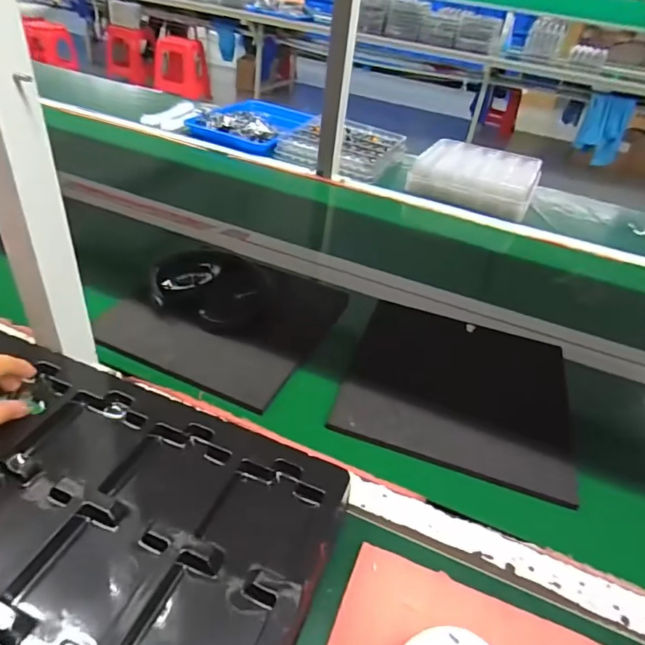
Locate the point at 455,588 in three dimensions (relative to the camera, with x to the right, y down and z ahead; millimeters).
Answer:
(107, 215, 390)

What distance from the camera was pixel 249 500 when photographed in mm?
415

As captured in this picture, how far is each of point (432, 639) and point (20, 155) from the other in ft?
1.573

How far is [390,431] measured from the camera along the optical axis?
0.512m

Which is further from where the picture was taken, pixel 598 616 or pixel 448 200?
pixel 448 200

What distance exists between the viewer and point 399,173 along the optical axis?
1229 mm

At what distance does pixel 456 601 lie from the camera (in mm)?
383

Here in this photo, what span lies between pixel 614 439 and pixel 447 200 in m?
0.946

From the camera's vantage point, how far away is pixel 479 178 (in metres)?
1.010

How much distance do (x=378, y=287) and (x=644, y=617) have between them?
1.567 ft

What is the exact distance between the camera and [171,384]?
1.753ft

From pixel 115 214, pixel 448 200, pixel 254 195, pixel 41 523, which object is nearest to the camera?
pixel 41 523

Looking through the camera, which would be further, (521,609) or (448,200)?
(448,200)

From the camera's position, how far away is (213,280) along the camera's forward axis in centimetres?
63.1

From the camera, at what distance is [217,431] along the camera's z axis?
43.2 cm

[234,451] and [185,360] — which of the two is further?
[185,360]

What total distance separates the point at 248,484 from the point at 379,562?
127 millimetres

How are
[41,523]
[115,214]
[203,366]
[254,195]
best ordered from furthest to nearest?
[254,195], [115,214], [203,366], [41,523]

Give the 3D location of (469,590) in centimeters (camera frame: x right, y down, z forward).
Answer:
(11.9, 21.6, 38.9)

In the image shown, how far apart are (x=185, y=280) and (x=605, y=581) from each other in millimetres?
557

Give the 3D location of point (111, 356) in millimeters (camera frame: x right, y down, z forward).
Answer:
(-238, 38, 544)

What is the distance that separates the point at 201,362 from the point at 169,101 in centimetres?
125.2

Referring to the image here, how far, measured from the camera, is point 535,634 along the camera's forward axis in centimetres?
36.8
